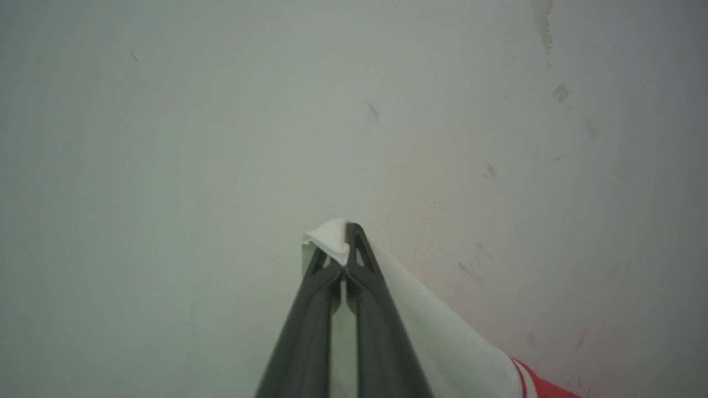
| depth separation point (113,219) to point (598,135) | 5.3 cm. |
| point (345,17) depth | 24.5 cm. |
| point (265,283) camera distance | 23.3 cm. |
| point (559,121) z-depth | 26.9 cm. |
